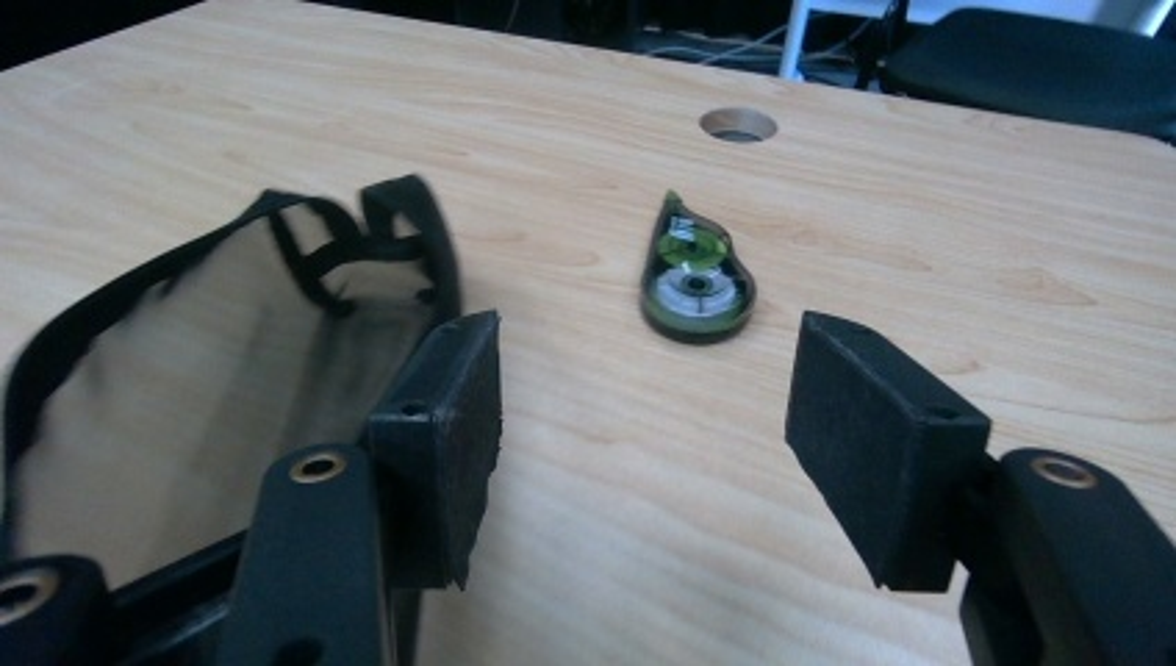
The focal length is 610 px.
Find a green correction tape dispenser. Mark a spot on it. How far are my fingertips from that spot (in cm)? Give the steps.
Where the fingertips would meet: pixel (634, 367), depth ≈ 11.2 cm
Green correction tape dispenser: pixel (697, 281), depth ≈ 25.7 cm
Ahead = object depth - fingertip depth = 25.7 - 11.2 = 14.5 cm
Right of the fingertips ≈ 3.8 cm
Down from the fingertips ≈ -2.8 cm
Total distance = √(ahead² + right² + down²) = √(14.5² + 3.8² + (-2.8)²) = 15.2 cm
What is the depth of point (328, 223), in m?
0.24
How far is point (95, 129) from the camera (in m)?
0.40
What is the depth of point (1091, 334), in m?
0.25
